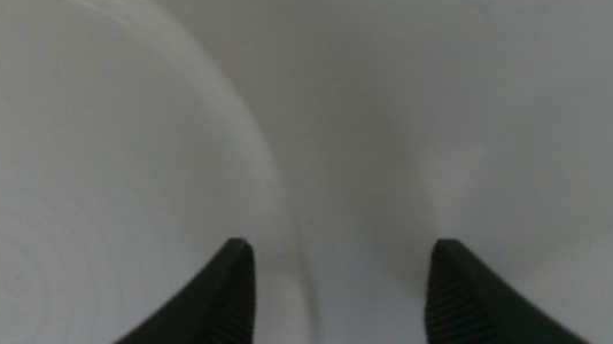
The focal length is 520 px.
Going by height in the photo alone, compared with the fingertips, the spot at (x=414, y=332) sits lower.
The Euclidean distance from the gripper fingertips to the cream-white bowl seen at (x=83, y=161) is 77 mm.
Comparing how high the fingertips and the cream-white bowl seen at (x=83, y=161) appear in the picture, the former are lower.
